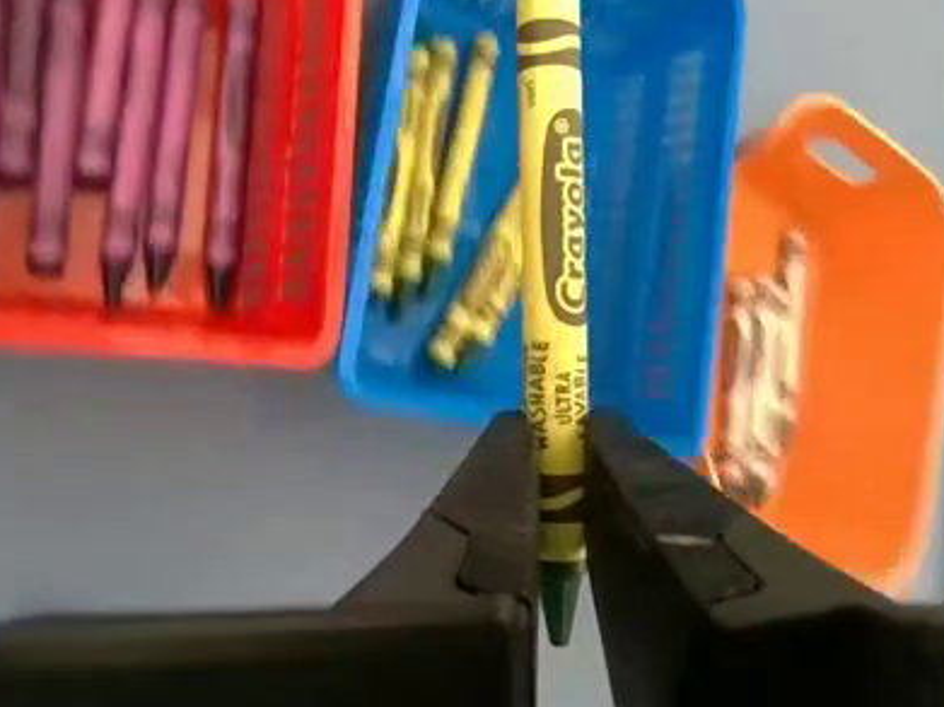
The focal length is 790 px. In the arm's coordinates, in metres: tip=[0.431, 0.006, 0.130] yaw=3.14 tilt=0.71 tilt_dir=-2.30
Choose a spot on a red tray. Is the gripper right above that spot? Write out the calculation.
Red tray: at (68, 329)
Spot straight below the gripper: (285, 457)
Error right in the image ≈ -0.059 m
Error up in the image ≈ 0.024 m
Image right, in the arm's axes = (cos(yaw), sin(yaw)) = (cos(3.14), sin(3.14)) = (-1.000, 0.002)
Image up, in the arm's axes = (-sin(yaw), cos(yaw)) = (-0.002, -1.000)
Move = error right * image right + error up * image up = -0.059 * (-1.000, 0.002) + 0.024 * (-0.002, -1.000) = (0.059, -0.024) m
Goal = tip + move = (0.431, 0.006) + (0.059, -0.024) = (0.490, -0.018) m
Length of the move = sqrt(0.059^2 + (-0.024)^2) = 0.064 m
Lined up (within 0.02 m)? 0.064 >= 0.02, so no
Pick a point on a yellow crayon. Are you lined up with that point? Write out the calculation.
Yellow crayon: at (549, 259)
Spot straight below the gripper: (285, 457)
Error right in the image ≈ -0.010 m, after correcting for the viewing angle (in raw pixels, the point is right of the landing spot)
Error up in the image ≈ 0.025 m
Image right, in the arm's axes = (cos(yaw), sin(yaw)) = (cos(3.14), sin(3.14)) = (-1.000, 0.002)
Image up, in the arm's axes = (-sin(yaw), cos(yaw)) = (-0.002, -1.000)
Move = error right * image right + error up * image up = -0.010 * (-1.000, 0.002) + 0.025 * (-0.002, -1.000) = (0.010, -0.025) m
Goal = tip + move = (0.431, 0.006) + (0.010, -0.025) = (0.441, -0.019) m
Length of the move = sqrt(0.010^2 + (-0.025)^2) = 0.027 m
Lined up (within 0.02 m)? 0.027 >= 0.02, so no
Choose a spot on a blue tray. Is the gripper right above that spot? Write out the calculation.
Blue tray: at (674, 162)
Spot straight below the gripper: (285, 457)
Error right in the image ≈ 0.113 m
Error up in the image ≈ 0.094 m
Image right, in the arm's axes = (cos(yaw), sin(yaw)) = (cos(3.14), sin(3.14)) = (-1.000, 0.002)
Image up, in the arm's axes = (-sin(yaw), cos(yaw)) = (-0.002, -1.000)
Move = error right * image right + error up * image up = 0.113 * (-1.000, 0.002) + 0.094 * (-0.002, -1.000) = (-0.113, -0.094) m
Goal = tip + move = (0.431, 0.006) + (-0.113, -0.094) = (0.318, -0.088) m
Length of the move = sqrt((-0.113)^2 + (-0.094)^2) = 0.147 m
Lined up (within 0.02 m)? 0.147 >= 0.02, so no
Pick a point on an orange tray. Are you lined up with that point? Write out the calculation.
Orange tray: at (865, 331)
Spot straight below the gripper: (285, 457)
Error right in the image ≈ 0.221 m
Error up in the image ≈ 0.048 m
Image right, in the arm's axes = (cos(yaw), sin(yaw)) = (cos(3.14), sin(3.14)) = (-1.000, 0.002)
Image up, in the arm's axes = (-sin(yaw), cos(yaw)) = (-0.002, -1.000)
Move = error right * image right + error up * image up = 0.221 * (-1.000, 0.002) + 0.048 * (-0.002, -1.000) = (-0.221, -0.048) m
Goal = tip + move = (0.431, 0.006) + (-0.221, -0.048) = (0.210, -0.042) m
Length of the move = sqrt((-0.221)^2 + (-0.048)^2) = 0.226 m
Lined up (within 0.02 m)? 0.226 >= 0.02, so no
